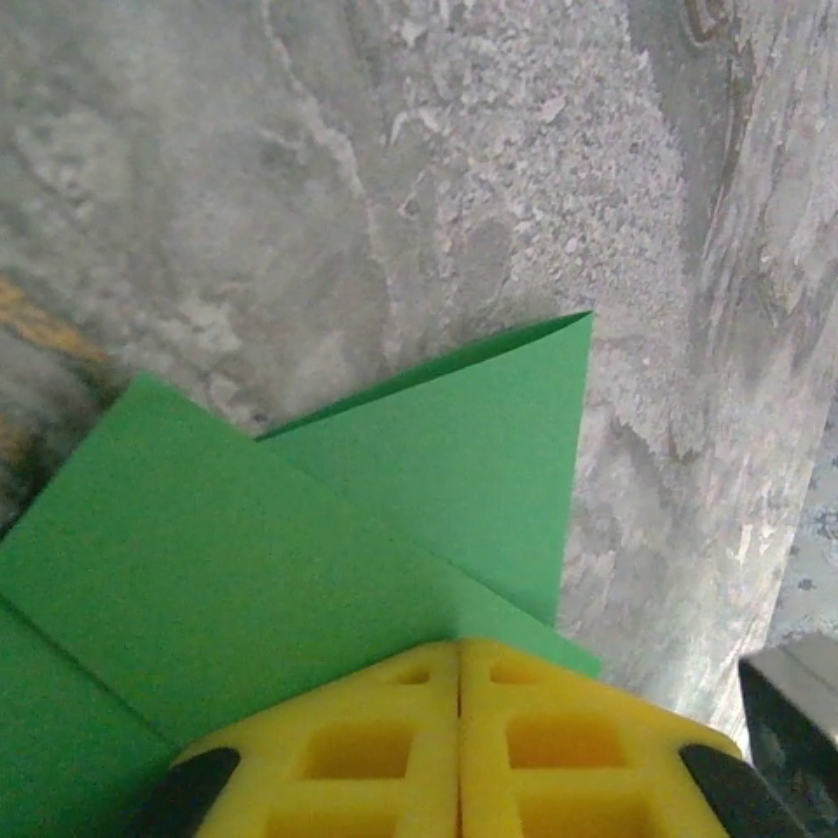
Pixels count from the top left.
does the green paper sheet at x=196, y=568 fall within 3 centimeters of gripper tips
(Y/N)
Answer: N
